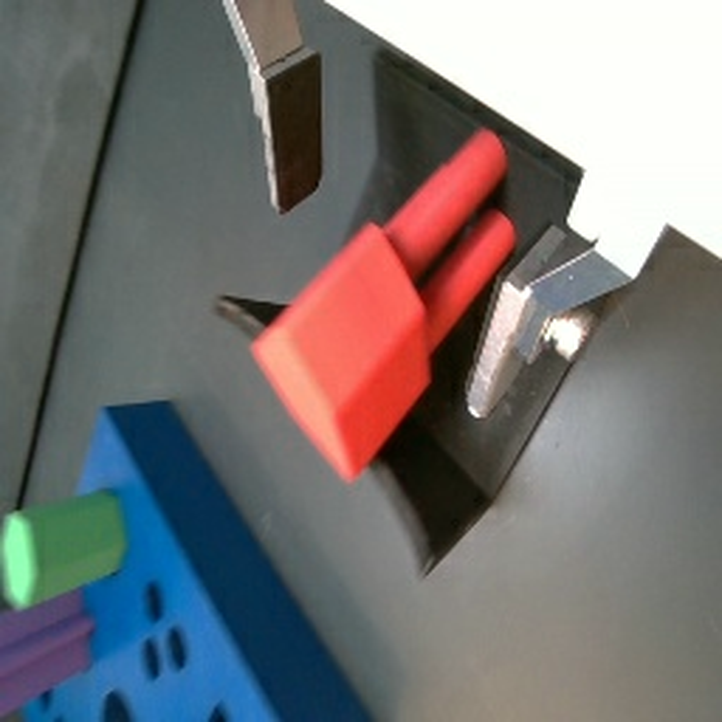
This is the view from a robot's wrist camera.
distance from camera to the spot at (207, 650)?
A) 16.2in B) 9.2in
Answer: B) 9.2in
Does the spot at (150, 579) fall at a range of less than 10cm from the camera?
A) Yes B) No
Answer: B) No
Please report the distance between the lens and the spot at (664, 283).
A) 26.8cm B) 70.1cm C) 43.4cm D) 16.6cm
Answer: D) 16.6cm
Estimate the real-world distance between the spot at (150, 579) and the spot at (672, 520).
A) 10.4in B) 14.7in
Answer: A) 10.4in
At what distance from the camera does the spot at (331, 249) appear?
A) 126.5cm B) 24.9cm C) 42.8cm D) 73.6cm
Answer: B) 24.9cm
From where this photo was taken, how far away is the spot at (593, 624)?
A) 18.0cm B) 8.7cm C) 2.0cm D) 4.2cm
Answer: A) 18.0cm
